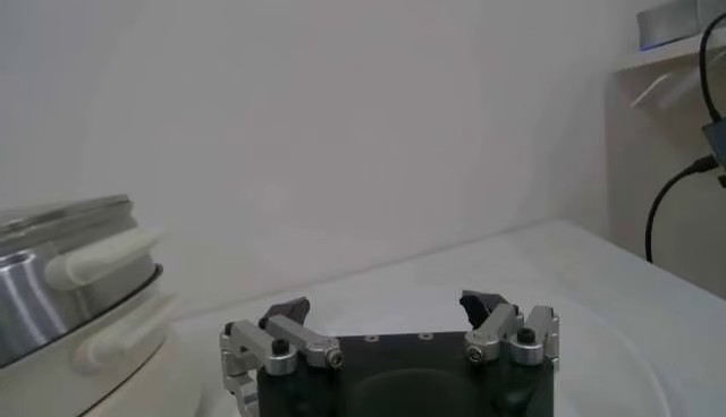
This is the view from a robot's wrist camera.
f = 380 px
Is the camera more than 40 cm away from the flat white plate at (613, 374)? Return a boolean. False
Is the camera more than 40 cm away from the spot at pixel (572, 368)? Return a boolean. False
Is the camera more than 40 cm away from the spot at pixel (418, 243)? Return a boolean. True
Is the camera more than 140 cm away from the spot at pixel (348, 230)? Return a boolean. False
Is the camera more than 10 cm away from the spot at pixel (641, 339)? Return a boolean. True
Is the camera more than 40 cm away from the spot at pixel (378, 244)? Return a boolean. True
